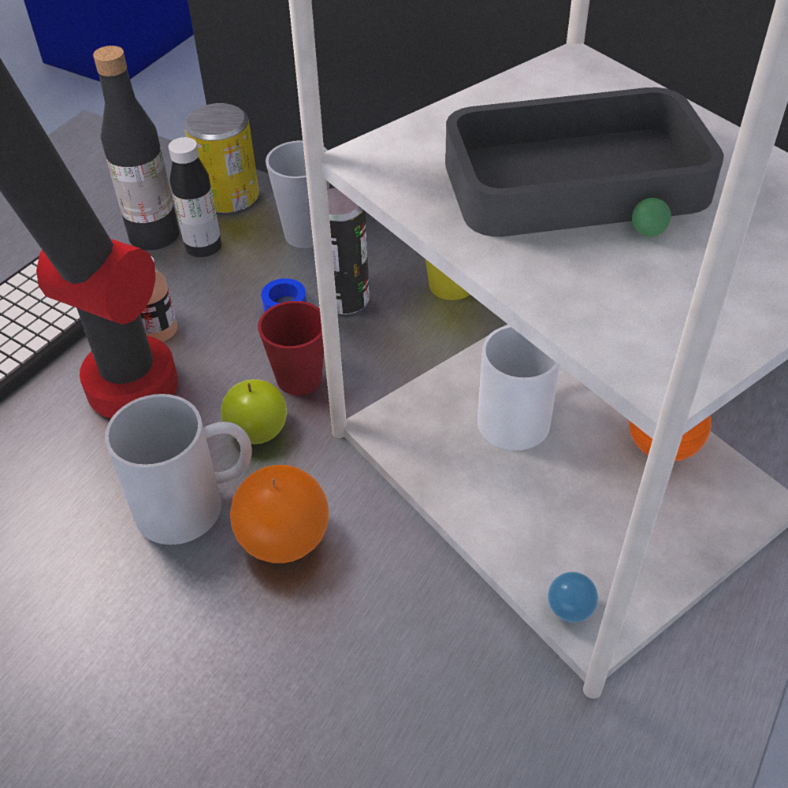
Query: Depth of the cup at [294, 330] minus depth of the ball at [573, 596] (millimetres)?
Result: 217 mm farther.
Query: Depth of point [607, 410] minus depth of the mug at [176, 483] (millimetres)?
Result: 137 mm farther.
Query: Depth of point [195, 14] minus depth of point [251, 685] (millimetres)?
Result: 703 mm farther.
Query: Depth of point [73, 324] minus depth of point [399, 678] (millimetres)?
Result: 261 mm farther.
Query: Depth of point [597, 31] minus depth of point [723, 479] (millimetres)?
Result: 278 mm farther.
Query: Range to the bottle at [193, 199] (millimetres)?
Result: The depth is 1069 mm.
